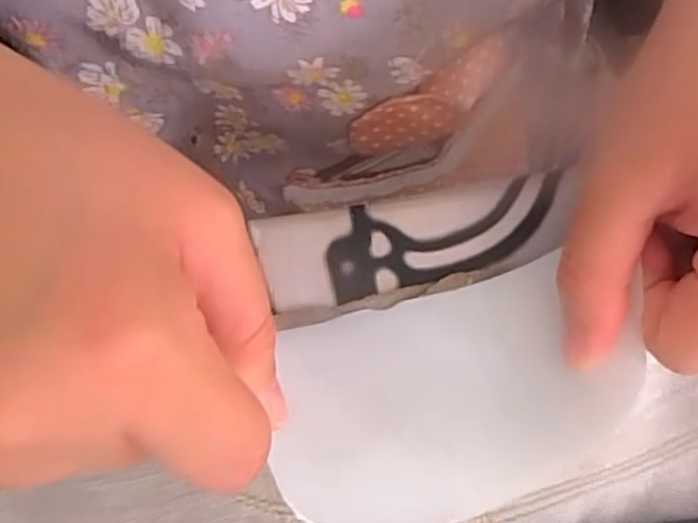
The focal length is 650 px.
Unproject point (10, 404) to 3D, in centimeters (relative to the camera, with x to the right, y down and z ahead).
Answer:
(-5.7, 2.4, 12.3)

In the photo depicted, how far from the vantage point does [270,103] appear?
0.852ft

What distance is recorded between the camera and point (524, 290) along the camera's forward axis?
8.24 inches

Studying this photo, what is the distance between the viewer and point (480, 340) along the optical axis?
210 mm

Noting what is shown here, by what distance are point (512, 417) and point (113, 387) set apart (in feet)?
0.392

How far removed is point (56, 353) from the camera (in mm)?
122

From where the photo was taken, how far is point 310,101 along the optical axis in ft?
0.840

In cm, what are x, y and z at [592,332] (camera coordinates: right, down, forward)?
(7.0, 2.0, 18.0)

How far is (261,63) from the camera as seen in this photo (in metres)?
0.228

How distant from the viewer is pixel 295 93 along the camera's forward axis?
25.1cm

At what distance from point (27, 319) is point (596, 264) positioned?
0.445ft

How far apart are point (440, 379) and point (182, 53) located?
0.457 feet

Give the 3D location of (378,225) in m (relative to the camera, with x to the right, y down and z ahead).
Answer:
(0.012, -0.013, 0.230)

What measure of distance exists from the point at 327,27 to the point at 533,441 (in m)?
0.148

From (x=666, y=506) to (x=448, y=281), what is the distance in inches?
3.77

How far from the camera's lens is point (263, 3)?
206mm

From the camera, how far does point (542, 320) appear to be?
204mm
